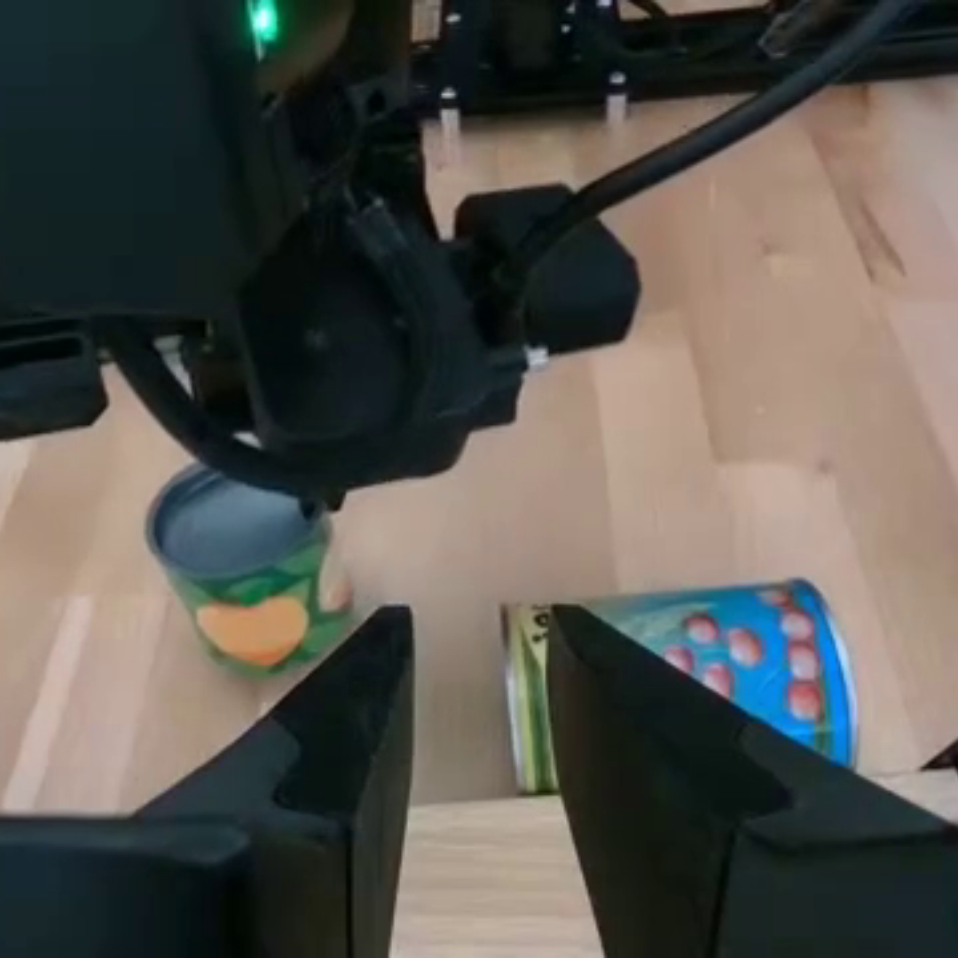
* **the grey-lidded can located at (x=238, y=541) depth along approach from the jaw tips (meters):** 0.176
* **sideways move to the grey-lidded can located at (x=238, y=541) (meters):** left: 0.065
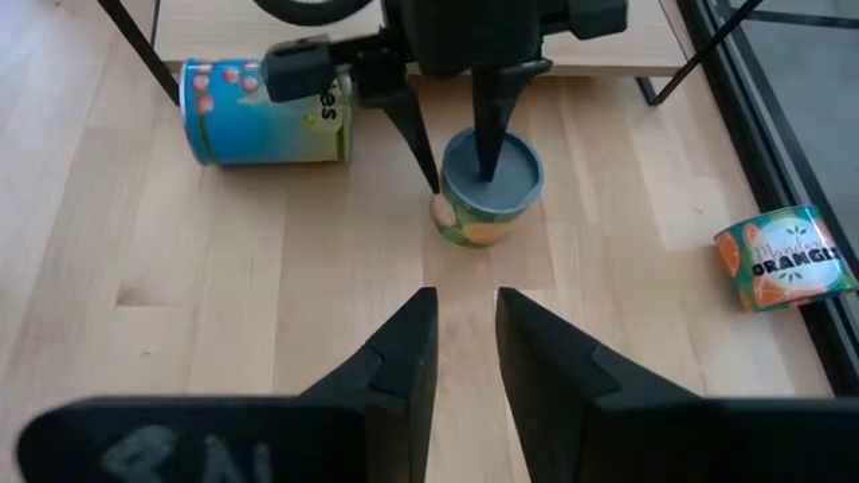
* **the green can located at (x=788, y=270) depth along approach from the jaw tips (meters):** 0.161
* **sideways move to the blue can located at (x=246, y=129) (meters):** left: 0.123
